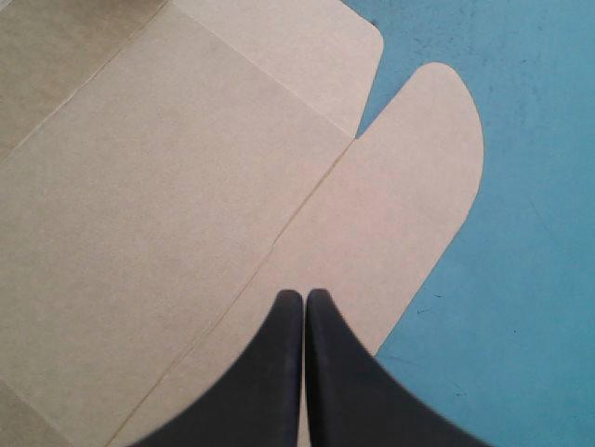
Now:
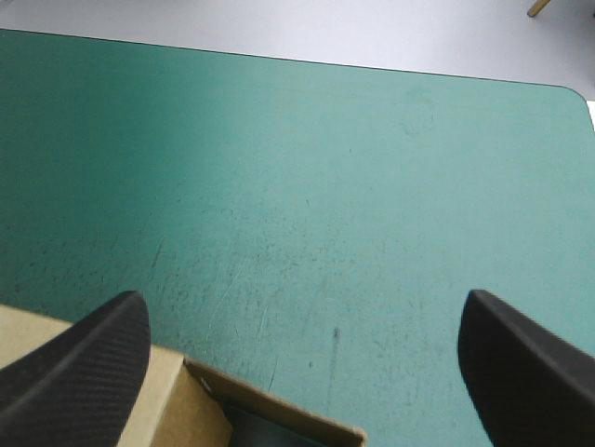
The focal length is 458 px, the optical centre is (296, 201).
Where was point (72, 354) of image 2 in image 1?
on the gripper
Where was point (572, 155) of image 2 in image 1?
out of view
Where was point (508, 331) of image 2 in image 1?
on the gripper
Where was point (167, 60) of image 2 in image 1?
out of view
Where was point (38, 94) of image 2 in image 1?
out of view
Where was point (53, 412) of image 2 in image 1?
on the gripper
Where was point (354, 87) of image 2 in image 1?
out of view
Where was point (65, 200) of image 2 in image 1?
out of view
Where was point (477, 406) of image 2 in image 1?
on the gripper
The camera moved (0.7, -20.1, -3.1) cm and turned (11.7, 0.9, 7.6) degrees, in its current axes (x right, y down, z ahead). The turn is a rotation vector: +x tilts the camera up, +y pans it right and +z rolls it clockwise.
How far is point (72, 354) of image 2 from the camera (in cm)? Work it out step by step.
Same point in image 1: it moves with the camera, so can't triangulate
Depth ≈ 8.7 cm
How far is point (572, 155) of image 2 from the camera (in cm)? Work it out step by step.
Same point in image 1: out of view, so can't triangulate
Depth ≈ 57.4 cm
